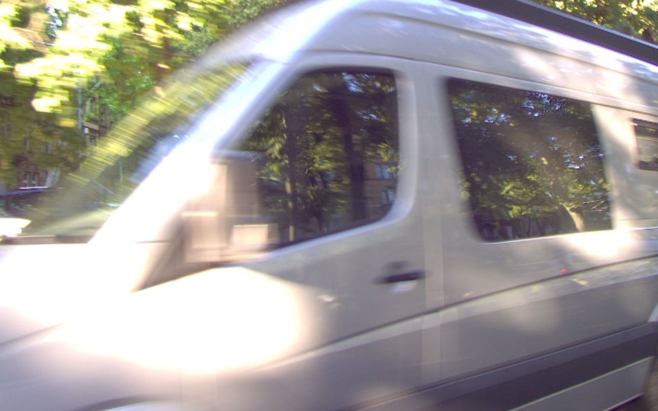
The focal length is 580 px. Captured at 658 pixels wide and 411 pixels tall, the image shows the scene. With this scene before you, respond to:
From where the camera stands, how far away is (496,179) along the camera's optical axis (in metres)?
2.88

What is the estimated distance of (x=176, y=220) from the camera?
1868 mm

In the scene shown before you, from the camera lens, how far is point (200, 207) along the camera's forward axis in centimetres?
190

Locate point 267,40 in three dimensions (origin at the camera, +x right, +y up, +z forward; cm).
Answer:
(-25, 65, 238)

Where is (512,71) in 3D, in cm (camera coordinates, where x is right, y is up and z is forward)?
(98, 69, 306)

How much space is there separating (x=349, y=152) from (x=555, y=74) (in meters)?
1.71

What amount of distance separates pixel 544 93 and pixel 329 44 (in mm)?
1403

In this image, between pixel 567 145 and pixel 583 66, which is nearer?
pixel 567 145

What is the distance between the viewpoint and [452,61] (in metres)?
2.78

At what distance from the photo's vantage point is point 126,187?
2.02m

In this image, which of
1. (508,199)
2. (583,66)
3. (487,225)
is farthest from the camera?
(583,66)

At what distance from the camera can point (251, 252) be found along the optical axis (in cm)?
379

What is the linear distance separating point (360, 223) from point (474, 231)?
65 cm

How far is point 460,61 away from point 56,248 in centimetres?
197

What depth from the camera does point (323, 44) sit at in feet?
7.66

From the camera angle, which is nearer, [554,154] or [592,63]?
[554,154]

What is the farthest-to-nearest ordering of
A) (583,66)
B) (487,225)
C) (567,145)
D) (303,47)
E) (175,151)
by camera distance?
(583,66) → (567,145) → (487,225) → (303,47) → (175,151)

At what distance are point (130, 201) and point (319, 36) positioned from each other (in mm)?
978

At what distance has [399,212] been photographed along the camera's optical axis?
2.41 m

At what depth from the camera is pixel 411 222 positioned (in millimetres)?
2482

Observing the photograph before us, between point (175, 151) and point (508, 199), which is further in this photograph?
point (508, 199)

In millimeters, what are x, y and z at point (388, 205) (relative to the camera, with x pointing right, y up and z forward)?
(259, 2, 2509)

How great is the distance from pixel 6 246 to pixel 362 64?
1481 mm
